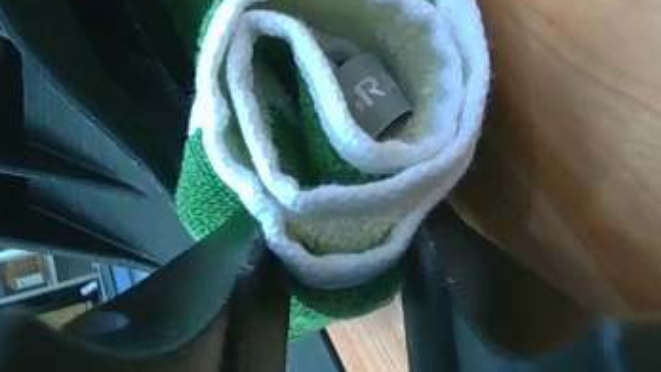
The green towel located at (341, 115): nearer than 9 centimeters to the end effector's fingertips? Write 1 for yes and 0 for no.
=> 1
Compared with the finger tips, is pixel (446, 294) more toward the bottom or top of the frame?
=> bottom
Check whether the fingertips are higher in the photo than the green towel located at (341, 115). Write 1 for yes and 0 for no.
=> 0
